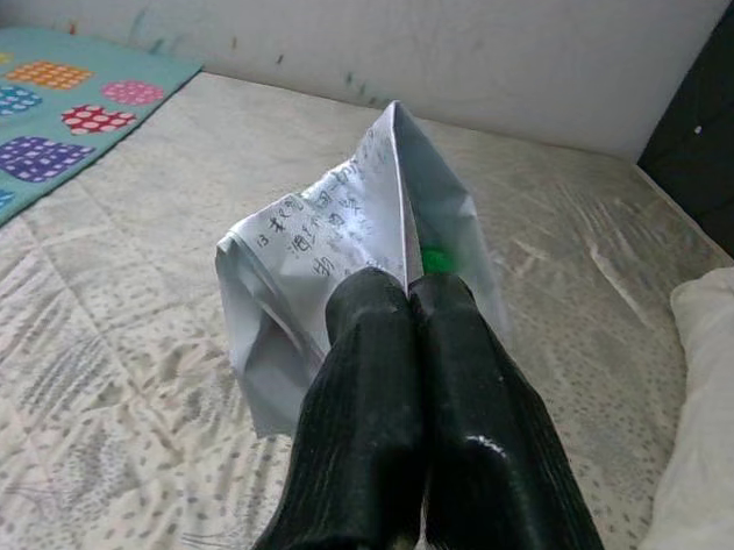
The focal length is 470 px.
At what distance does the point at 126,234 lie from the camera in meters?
0.649

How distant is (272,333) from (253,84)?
119.0cm

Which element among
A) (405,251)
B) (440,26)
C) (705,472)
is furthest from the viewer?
(440,26)

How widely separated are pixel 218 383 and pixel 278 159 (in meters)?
0.528

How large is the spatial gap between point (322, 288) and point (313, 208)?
29 millimetres

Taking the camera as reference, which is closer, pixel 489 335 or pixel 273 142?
pixel 489 335

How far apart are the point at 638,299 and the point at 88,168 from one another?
36.49 inches

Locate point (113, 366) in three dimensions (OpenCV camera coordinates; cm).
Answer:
(-26.0, 9.4, 48.3)

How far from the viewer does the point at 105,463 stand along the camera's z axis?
0.406 m

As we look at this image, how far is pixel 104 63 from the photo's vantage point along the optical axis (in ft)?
3.488

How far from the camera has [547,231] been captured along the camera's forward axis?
89.4cm

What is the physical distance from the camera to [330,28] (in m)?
1.143

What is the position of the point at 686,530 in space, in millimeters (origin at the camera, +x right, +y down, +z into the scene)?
(275, 220, 409)

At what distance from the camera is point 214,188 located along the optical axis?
78.0 centimetres

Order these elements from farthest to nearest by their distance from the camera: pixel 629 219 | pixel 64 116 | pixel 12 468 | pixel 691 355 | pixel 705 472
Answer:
pixel 629 219
pixel 64 116
pixel 691 355
pixel 705 472
pixel 12 468

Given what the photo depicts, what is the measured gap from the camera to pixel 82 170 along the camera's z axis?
744 millimetres

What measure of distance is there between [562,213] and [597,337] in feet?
1.180

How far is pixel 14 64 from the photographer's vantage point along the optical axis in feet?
3.162

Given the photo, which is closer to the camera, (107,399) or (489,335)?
(489,335)

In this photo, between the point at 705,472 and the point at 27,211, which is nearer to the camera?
the point at 705,472

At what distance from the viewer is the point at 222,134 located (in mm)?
936

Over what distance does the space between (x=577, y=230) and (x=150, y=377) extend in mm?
796

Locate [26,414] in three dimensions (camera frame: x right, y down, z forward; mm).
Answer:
(-309, 126, 427)
